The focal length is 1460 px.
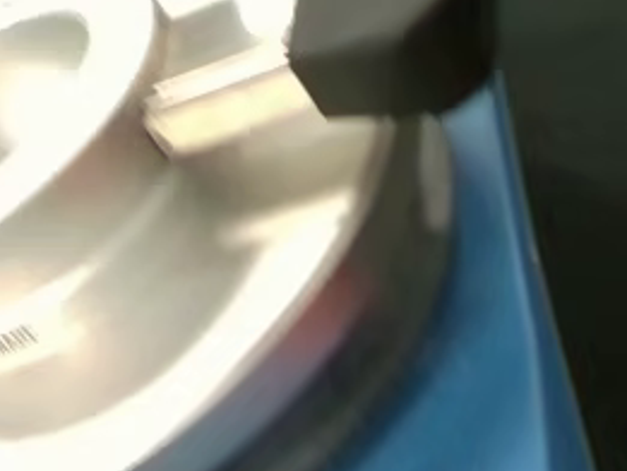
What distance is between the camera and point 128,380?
24.0 centimetres

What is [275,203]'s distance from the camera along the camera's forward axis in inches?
9.85

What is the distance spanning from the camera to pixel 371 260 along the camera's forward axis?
0.245 metres

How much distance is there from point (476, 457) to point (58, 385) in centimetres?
7.0

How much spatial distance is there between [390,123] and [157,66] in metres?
0.041

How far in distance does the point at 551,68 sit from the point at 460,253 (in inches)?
5.22

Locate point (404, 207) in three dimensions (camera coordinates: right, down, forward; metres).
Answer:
(0.016, -0.005, 0.253)

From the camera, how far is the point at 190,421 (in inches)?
9.02

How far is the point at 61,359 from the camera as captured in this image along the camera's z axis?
9.81 inches

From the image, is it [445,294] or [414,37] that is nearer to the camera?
[414,37]

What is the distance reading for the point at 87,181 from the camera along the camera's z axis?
24.2cm

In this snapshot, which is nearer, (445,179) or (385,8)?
(385,8)

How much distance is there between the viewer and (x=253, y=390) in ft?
0.765

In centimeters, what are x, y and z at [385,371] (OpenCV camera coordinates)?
(1.2, 2.3, 25.0)

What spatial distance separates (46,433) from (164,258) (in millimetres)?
35

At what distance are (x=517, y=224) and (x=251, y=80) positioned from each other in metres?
0.060

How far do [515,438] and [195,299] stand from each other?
57mm

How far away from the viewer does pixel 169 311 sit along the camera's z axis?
9.67 inches

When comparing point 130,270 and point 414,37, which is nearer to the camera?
point 414,37

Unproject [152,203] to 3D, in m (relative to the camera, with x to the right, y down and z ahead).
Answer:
(-0.027, -0.006, 0.250)

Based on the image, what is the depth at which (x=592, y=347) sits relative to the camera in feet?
1.045
